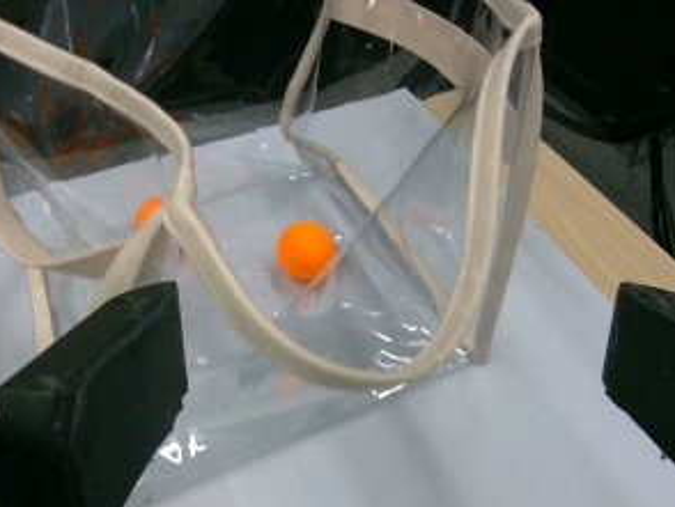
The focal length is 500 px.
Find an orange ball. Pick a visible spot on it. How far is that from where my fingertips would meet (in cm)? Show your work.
Where the fingertips would meet: at (392, 303), depth ≈ 11.2 cm
Orange ball: at (308, 246), depth ≈ 32.9 cm
Forward = object depth - fingertip depth = 32.9 - 11.2 = 21.7 cm
Right of the fingertips ≈ -3.8 cm
Down from the fingertips ≈ -2.5 cm
Distance = √(forward² + right² + down²) = √(21.7² + (-3.8)² + (-2.5)²) = 22.2 cm
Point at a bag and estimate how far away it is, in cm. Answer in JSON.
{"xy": [368, 136], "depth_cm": 44.7}
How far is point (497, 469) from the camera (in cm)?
28.1
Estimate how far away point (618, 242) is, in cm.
41.7
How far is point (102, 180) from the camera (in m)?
0.398
